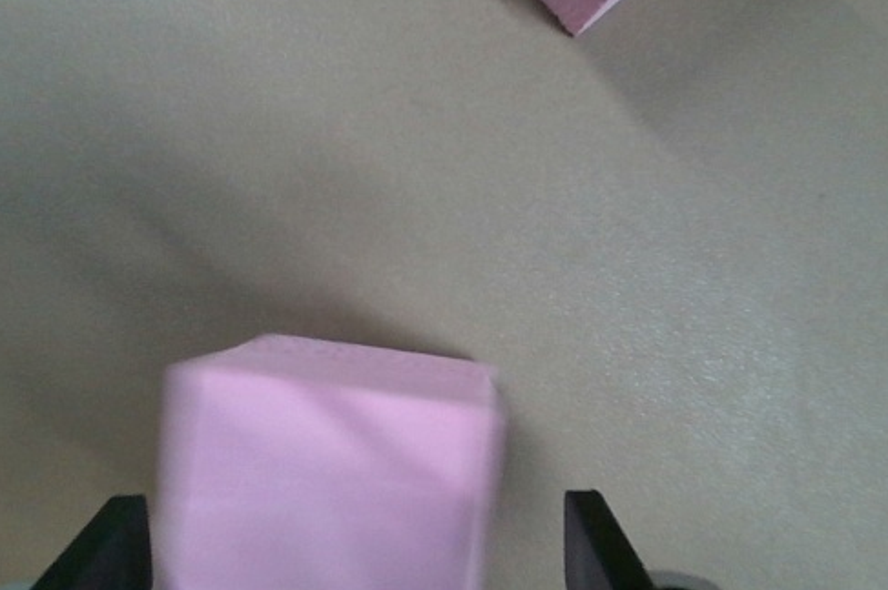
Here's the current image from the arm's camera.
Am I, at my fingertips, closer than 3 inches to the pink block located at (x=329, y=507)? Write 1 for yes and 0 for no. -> 1
